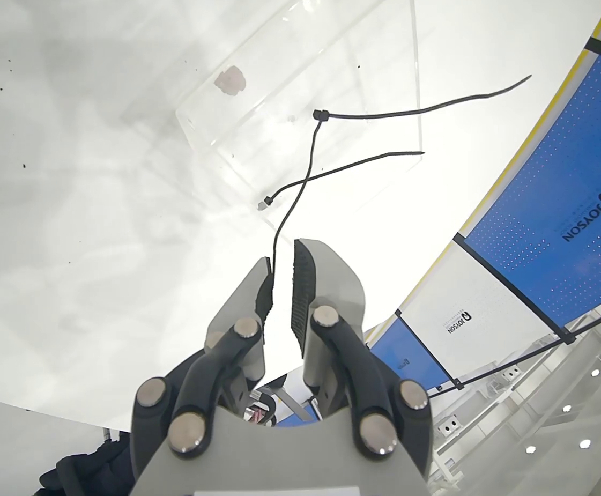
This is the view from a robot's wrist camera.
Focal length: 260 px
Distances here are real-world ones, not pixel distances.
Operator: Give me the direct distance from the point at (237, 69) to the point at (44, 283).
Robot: 158 mm
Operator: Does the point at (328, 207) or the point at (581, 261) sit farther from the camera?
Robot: the point at (581, 261)
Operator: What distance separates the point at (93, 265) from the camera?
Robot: 150 mm
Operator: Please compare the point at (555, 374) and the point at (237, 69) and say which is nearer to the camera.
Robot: the point at (237, 69)
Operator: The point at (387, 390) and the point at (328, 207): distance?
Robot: 163 mm
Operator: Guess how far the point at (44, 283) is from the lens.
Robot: 142 mm
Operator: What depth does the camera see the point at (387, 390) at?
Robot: 72 mm
